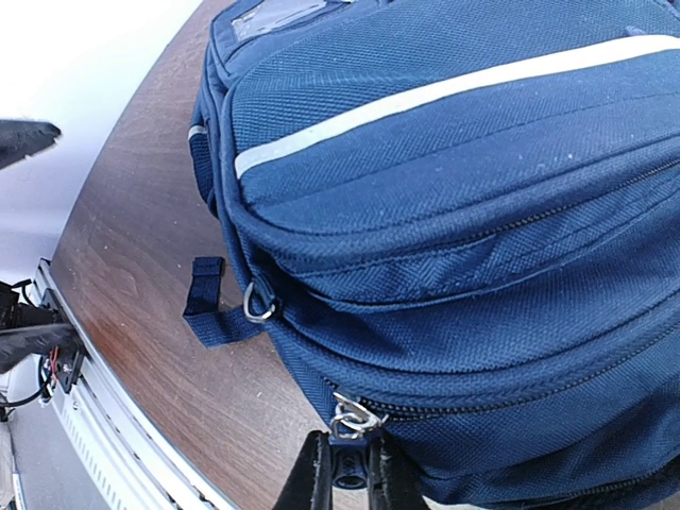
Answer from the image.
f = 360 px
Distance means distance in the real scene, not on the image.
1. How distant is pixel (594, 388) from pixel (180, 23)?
Approx. 77.7 cm
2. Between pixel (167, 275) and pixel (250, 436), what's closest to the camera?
Pixel (250, 436)
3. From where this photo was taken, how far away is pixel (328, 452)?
Approx. 7.8 cm
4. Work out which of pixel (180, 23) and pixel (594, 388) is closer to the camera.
Pixel (594, 388)
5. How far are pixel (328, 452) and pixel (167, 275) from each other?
Approx. 27.1 cm
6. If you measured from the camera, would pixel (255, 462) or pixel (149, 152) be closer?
Pixel (255, 462)
